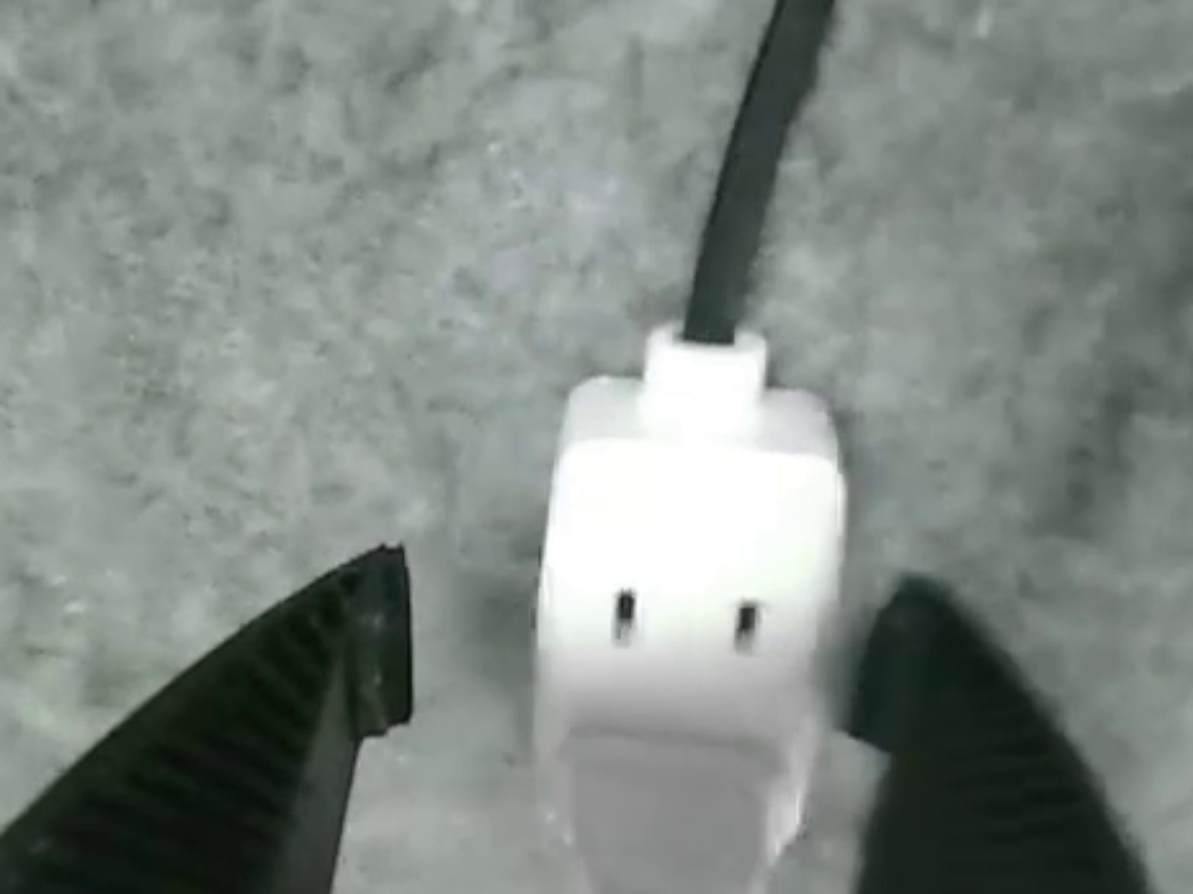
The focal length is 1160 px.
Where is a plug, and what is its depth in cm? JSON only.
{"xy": [689, 580], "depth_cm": 11.3}
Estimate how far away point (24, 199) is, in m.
0.124
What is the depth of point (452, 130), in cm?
11.4
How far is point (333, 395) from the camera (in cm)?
13.1
